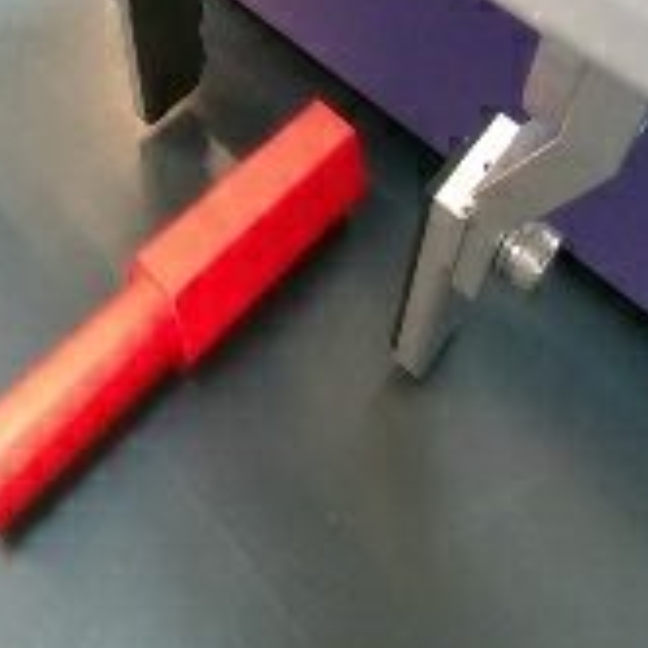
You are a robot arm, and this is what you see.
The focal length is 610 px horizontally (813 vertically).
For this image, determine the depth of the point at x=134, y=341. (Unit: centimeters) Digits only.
11.5
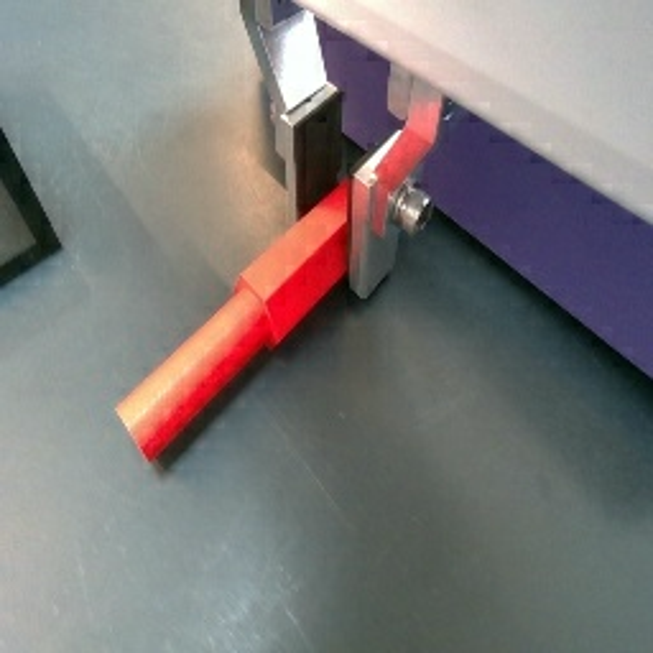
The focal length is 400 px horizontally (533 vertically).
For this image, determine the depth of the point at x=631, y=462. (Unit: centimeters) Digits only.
11.9
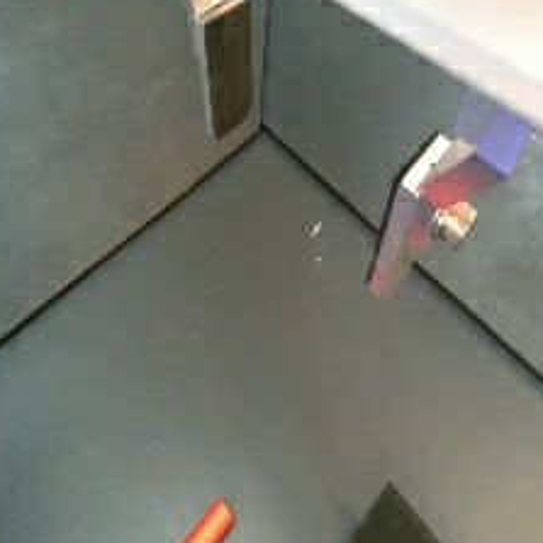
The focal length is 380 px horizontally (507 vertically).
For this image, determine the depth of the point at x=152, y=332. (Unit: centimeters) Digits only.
32.3
